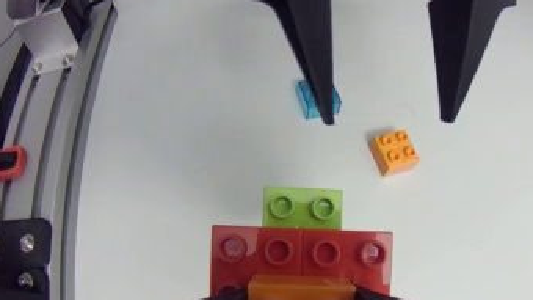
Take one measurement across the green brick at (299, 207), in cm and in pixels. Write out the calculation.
True span: about 3.1 cm
Edge pixels: (264, 206), (341, 210)
Apparent span = sqrt((341 - 264)^2 + (210 - 206)^2) = 77 px
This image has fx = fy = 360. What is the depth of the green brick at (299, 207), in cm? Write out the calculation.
Depth = focal length * true span / apparent span = 360 * 3.1 / 77 = 14.5 cm
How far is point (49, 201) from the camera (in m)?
0.225
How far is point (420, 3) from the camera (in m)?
0.405
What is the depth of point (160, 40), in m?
0.339
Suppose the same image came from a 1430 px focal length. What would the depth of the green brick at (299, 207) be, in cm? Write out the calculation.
Depth = focal length * true span / apparent span = 1430 * 3.1 / 77 = 57.6 cm
